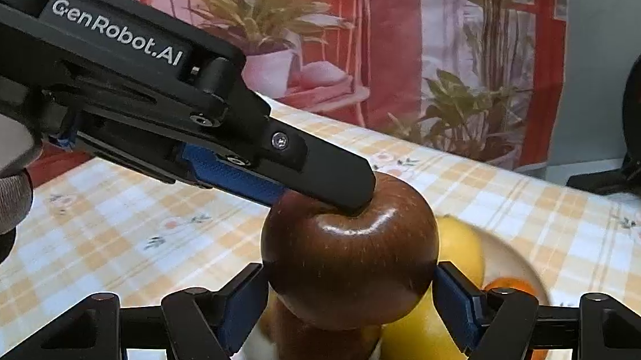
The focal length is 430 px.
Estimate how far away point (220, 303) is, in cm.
9.7
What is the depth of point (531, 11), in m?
0.82
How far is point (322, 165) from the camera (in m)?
0.13
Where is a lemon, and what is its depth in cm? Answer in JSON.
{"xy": [460, 246], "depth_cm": 24.5}
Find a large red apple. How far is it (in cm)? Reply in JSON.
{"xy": [342, 271], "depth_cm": 11.9}
